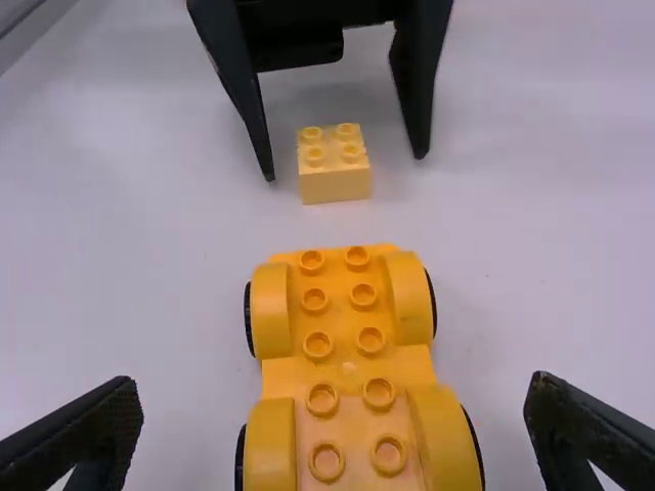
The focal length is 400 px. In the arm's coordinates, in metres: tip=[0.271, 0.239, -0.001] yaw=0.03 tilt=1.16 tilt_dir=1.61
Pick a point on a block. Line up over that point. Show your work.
Block: at (337, 184)
Spot straight below the gripper: (333, 421)
Error right in the image ≈ 0.001 m
Error up in the image ≈ 0.107 m
Image right, in the arm's axes = (cos(yaw), sin(yaw)) = (cos(0.03), sin(0.03)) = (1.000, 0.030)
Image up, in the arm's axes = (-sin(yaw), cos(yaw)) = (-0.030, 1.000)
Move = error right × image right + error up × image up = 0.001 × (1.000, 0.030) + 0.107 × (-0.030, 1.000) = (-0.002, 0.107) m
Goal = tip + move = (0.271, 0.239) + (-0.002, 0.107) = (0.269, 0.346) m
Length of the move = √((-0.002)² + 0.107²) = 0.107 m
Lined up before moving (within 0.02 m)? 0.107 ≥ 0.02, so no
